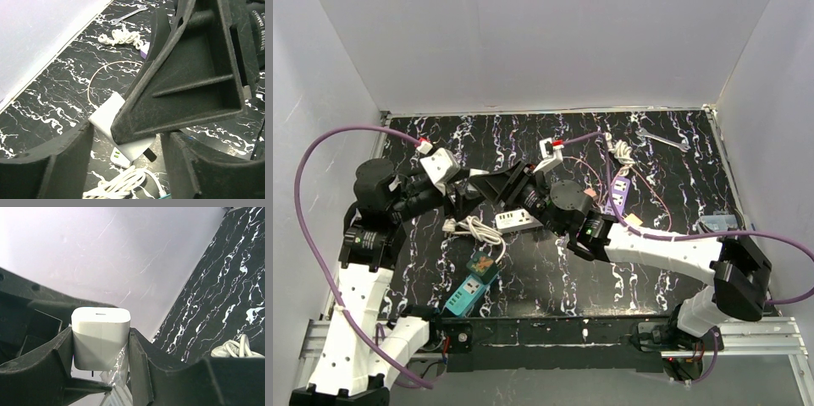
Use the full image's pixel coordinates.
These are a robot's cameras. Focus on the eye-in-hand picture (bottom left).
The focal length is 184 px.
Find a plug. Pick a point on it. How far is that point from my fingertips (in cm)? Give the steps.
Where the fingertips would meet: pixel (100, 332), depth ≈ 14.9 cm
Plug: pixel (100, 334), depth ≈ 12.9 cm
Ahead = object depth - fingertip depth = 12.9 - 14.9 = -2.0 cm
Right of the fingertips ≈ 0.1 cm
Down from the fingertips ≈ -0.1 cm
Straight-line distance = √(ahead² + right² + down²) = √((-2.0)² + 0.1² + (-0.1)²) = 2.0 cm
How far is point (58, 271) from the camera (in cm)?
56.4
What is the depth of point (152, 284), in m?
0.67
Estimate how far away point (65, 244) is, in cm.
55.2
